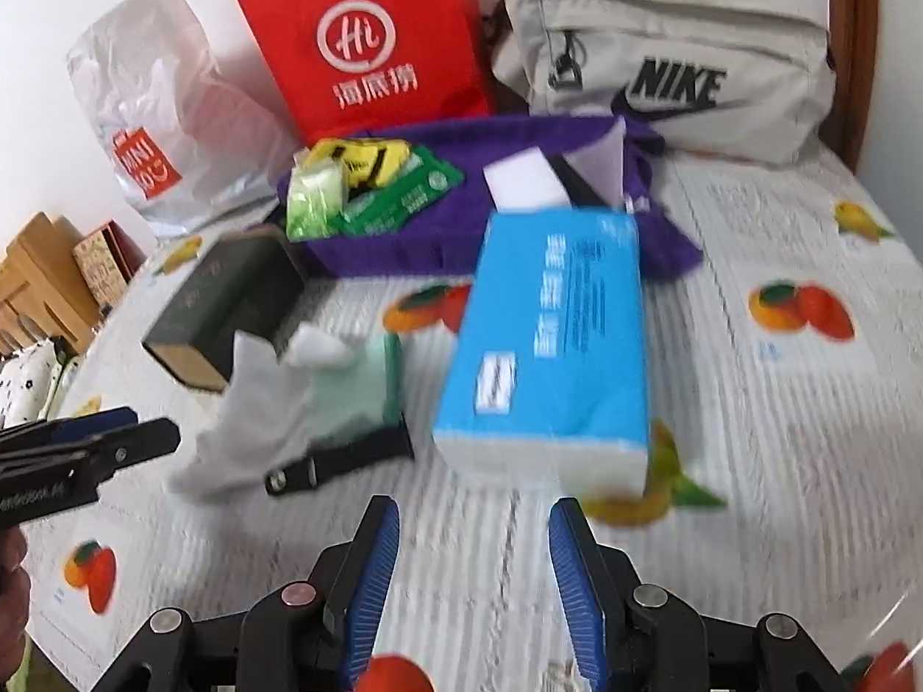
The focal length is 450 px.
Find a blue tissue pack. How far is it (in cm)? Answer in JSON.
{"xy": [553, 349], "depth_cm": 18.8}
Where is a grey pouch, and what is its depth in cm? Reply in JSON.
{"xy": [663, 70], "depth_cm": 30.7}
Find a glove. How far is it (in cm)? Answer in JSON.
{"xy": [259, 408], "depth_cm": 25.9}
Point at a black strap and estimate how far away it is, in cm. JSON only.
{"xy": [347, 459], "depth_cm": 24.8}
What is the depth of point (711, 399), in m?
0.22
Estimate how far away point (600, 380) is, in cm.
17.7
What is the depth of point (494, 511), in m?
0.21
